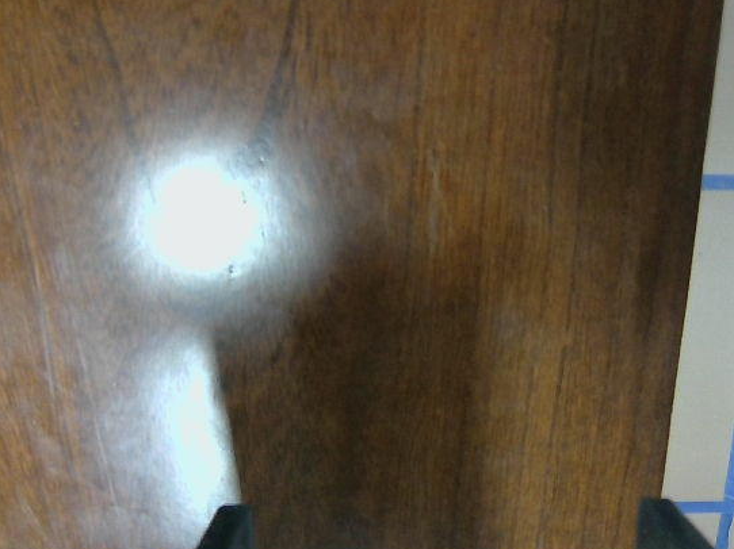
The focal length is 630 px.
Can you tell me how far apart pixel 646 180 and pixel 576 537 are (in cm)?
12.2

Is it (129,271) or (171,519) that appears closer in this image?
(129,271)

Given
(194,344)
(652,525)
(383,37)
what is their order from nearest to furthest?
1. (652,525)
2. (383,37)
3. (194,344)

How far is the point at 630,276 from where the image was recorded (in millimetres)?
188

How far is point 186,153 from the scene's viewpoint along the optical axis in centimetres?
18.0

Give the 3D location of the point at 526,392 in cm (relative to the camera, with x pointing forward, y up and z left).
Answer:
(19.8, -3.8, -5.1)

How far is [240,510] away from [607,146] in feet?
0.450

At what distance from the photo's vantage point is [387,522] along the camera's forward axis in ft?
0.688

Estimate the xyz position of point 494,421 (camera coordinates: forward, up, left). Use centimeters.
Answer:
(20.0, -4.8, -4.1)

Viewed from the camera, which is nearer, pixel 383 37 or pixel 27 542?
pixel 383 37

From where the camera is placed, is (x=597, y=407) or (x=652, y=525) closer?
(x=652, y=525)

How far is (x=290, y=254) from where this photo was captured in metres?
0.187

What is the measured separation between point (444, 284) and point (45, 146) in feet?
0.394

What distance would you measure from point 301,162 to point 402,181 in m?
0.029

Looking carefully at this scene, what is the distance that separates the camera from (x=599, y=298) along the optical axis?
0.622 feet

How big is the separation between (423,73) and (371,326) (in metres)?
0.075

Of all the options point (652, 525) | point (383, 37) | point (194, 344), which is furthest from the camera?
point (194, 344)

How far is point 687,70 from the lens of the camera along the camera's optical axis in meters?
0.172

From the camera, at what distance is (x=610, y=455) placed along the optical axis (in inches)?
7.98

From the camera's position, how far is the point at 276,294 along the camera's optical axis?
19.1cm

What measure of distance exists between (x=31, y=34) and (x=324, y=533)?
174 millimetres

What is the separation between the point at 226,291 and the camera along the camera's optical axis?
19.1 centimetres

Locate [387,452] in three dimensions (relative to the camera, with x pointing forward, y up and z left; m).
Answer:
(0.204, -0.058, -0.007)
